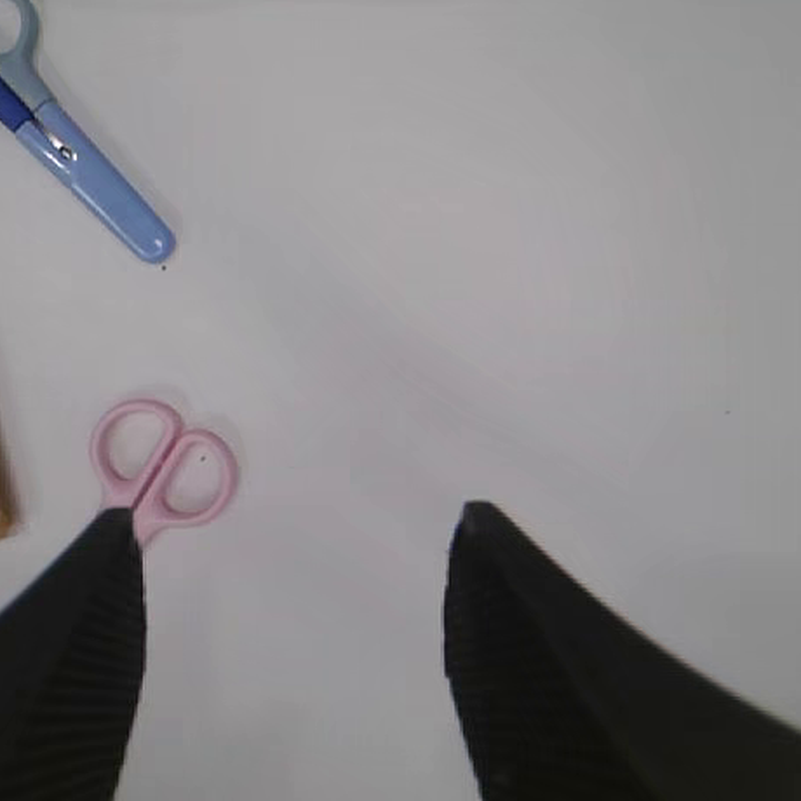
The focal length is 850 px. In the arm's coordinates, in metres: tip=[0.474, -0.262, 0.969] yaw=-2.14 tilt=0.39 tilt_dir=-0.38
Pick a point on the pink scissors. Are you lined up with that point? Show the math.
Pink scissors: at (164, 467)
Going straight down, the gripper lands at: (321, 399)
Offset right in the image ≈ -0.055 m
Offset up in the image ≈ -0.023 m
Image right, in the arm's axes = (cos(yaw), sin(yaw)) = (cos(-2.14), sin(-2.14)) = (-0.539, -0.842)
Image up, in the arm's axes = (-sin(yaw), cos(yaw)) = (0.842, -0.539)
Move = offset right * image right + offset up * image up = -0.055 * (-0.539, -0.842) + (-0.023) * (0.842, -0.539) = (0.010, 0.059) m
Goal = tip + move = (0.474, -0.262) + (0.010, 0.059) = (0.484, -0.203) m
Distance to move = sqrt(0.010^2 + 0.059^2) = 0.060 m
Lined up (within 0.02 m)? 0.060 >= 0.02, so no
